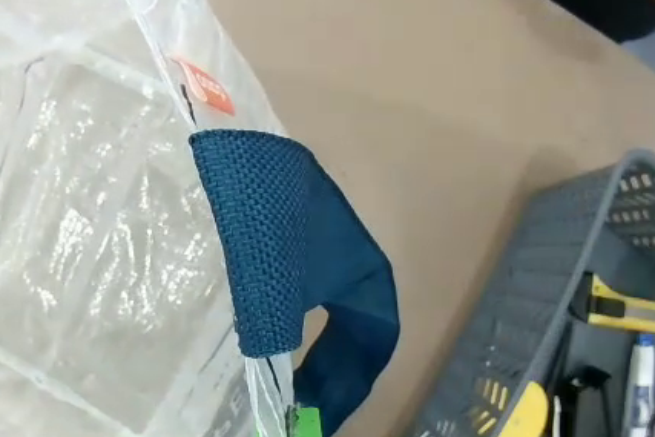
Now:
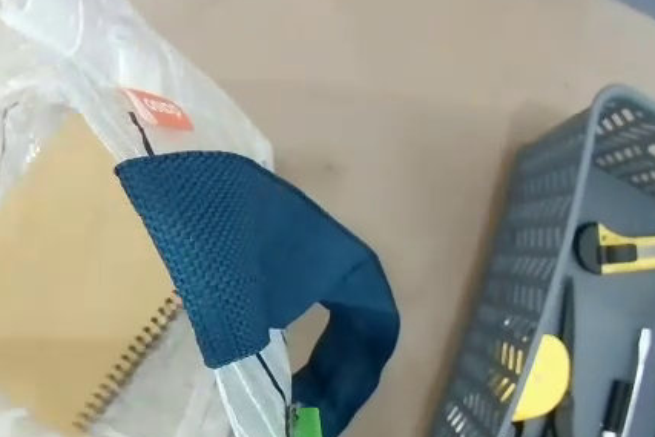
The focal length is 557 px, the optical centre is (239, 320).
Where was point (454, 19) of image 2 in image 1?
[490, 52]
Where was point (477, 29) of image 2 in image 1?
[510, 67]
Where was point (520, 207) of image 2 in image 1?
[526, 249]
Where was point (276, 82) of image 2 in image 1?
[305, 80]
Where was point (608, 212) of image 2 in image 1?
[604, 266]
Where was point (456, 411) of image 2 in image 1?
[427, 436]
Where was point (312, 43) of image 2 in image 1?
[347, 49]
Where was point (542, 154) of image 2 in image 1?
[554, 201]
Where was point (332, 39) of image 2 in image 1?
[367, 48]
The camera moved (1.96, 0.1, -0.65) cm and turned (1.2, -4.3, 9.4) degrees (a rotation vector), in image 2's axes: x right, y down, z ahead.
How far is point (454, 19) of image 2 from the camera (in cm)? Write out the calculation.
In image 1: (490, 52)
Lens distortion: too large to triangulate
Depth by eye: about 36.4 cm
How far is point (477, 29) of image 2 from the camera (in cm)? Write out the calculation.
In image 1: (510, 67)
Lens distortion: too large to triangulate
Depth by eye: about 36.4 cm
